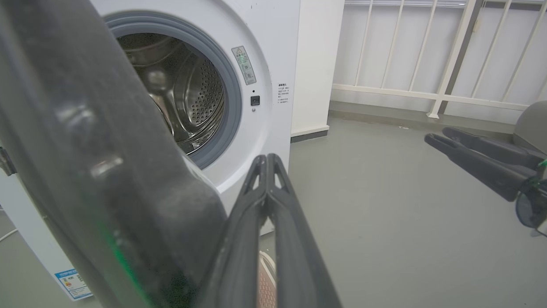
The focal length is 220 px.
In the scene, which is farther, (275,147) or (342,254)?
(342,254)

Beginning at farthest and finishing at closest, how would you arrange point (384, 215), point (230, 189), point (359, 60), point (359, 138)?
point (359, 60) → point (359, 138) → point (384, 215) → point (230, 189)

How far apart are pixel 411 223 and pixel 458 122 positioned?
4.364 ft

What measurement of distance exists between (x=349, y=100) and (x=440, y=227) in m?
1.371

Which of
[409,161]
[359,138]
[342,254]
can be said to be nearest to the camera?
[342,254]

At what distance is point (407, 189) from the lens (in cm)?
99.5

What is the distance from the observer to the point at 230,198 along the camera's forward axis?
54.2 centimetres

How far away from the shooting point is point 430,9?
1.418 metres

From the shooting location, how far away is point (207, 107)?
83.3 cm

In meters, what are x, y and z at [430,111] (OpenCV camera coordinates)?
(1.316, -0.353, 1.791)

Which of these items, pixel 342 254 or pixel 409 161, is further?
pixel 409 161

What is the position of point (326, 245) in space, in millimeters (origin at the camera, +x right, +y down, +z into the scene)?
(177, 305, 736)

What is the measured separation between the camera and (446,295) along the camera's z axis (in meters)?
0.595

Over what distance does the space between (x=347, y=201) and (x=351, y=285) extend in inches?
14.00

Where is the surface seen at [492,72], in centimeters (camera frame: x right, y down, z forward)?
(157.9, -58.5, 148.3)

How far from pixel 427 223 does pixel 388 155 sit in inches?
20.43

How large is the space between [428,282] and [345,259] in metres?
0.239

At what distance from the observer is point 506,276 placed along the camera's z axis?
0.634 meters

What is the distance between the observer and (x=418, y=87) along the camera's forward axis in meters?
1.720

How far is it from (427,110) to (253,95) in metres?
1.910

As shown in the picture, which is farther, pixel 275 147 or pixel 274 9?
pixel 275 147

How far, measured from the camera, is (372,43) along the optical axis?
5.443ft

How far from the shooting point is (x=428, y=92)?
1.713 m
